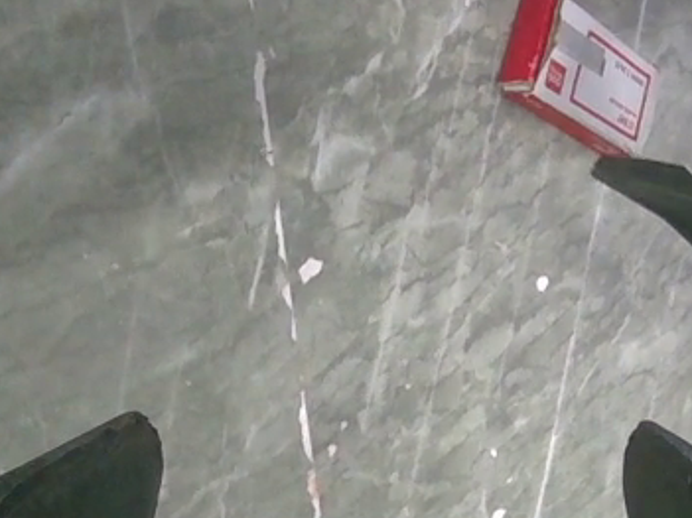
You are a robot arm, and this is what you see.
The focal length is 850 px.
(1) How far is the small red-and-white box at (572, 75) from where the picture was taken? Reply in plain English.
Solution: Relative to the camera, the small red-and-white box at (572, 75) sits at a depth of 30.3 cm.
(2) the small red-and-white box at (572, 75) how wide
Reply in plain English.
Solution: From the image, the width of the small red-and-white box at (572, 75) is estimated at 4.1 cm.
